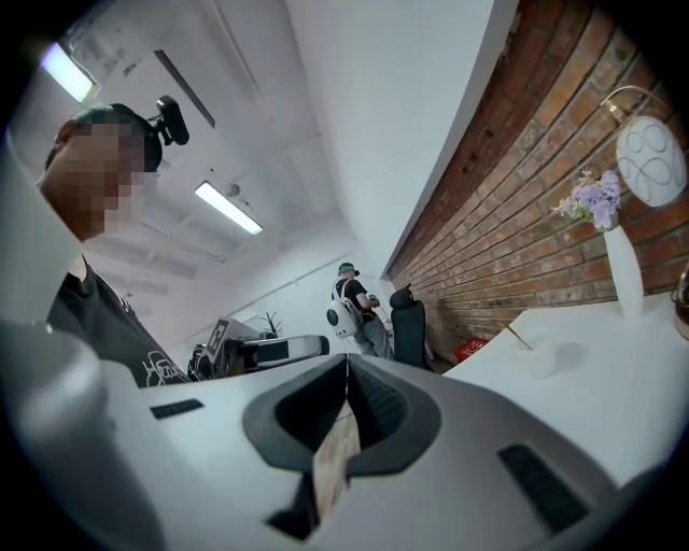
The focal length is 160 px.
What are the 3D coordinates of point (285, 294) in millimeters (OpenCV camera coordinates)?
(-1203, 386, 3120)

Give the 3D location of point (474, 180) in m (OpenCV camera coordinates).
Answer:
(0.513, -0.381, 0.496)

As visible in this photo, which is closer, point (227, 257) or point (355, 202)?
point (355, 202)

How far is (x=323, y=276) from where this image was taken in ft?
10.18

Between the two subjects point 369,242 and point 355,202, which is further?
point 369,242

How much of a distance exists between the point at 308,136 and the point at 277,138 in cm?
37.9

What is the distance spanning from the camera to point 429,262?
1.21 m

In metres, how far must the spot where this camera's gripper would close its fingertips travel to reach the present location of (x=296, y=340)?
0.07

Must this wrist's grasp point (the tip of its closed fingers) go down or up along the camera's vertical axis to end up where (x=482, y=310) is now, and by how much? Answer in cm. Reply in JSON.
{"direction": "down", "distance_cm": 15.4}

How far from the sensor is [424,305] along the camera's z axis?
66.62 inches

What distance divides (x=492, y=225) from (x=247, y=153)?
2.37 m

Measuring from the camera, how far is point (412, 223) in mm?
1010

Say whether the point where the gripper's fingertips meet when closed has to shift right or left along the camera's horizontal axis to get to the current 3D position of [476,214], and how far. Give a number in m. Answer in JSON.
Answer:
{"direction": "right", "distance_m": 0.578}

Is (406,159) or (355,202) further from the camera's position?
(355,202)

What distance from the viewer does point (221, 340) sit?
174 mm

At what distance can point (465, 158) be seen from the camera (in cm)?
47.4

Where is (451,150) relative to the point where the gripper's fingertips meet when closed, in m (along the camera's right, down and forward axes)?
(0.397, -0.515, 0.343)

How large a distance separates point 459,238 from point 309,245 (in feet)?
9.32

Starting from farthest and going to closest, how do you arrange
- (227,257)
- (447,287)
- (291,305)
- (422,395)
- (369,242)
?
(227,257)
(291,305)
(369,242)
(447,287)
(422,395)

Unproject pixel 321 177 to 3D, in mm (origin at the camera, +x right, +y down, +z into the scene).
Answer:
(-393, -1559, 2338)

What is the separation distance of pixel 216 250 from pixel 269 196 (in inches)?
73.87

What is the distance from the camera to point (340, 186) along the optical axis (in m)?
2.18

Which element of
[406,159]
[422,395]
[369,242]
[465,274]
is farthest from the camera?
[369,242]

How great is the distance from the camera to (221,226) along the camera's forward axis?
249.5cm

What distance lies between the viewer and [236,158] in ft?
4.84

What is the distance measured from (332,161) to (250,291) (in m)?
2.94

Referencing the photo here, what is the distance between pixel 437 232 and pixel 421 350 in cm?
83.3
